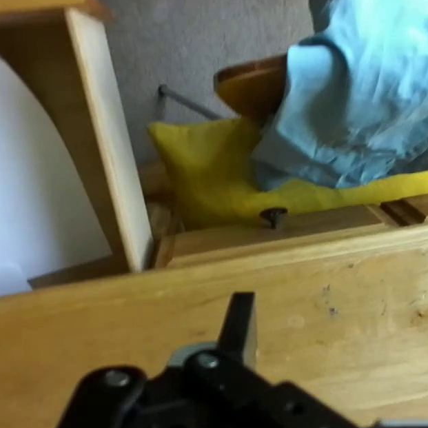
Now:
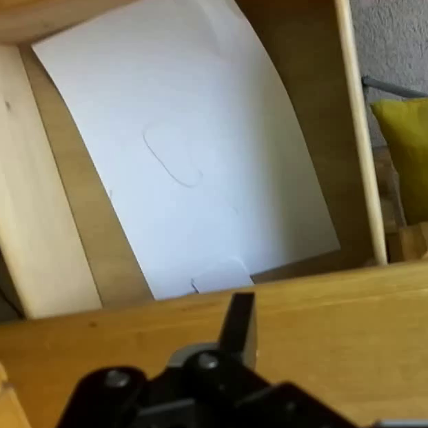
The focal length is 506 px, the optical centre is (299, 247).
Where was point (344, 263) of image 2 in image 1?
[116, 267]
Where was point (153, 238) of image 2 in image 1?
out of view
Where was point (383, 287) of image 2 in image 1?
[128, 291]
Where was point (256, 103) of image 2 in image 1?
[24, 126]
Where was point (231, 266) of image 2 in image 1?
[6, 272]
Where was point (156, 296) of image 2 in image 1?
out of view
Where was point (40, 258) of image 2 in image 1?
out of view
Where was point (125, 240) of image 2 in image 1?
out of view
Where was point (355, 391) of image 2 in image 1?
hidden
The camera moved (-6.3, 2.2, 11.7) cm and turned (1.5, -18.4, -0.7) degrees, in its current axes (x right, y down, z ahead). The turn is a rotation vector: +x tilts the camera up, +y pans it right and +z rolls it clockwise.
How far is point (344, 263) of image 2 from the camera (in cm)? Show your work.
In image 1: (116, 267)
Lens distortion: small
Corrected for the turn = (116, 267) rotated by (-1.5, 18.4, 0.7) degrees = (285, 278)
Disparity in x = 285 - 344 = -59 px
Pixels from centre = 285 - 299 = -14 px
Depth = (focal length * move right - pixels from centre * move ahead) / disparity = (506 * (-6.3) - (-14) * 11.7) / (-59) = (-3187.8 - (-163.8)) / (-59) = -3024 / (-59) = 51.3 cm
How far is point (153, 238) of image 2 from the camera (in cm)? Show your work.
In image 1: out of view, so can't triangulate
Depth ≈ 53.6 cm
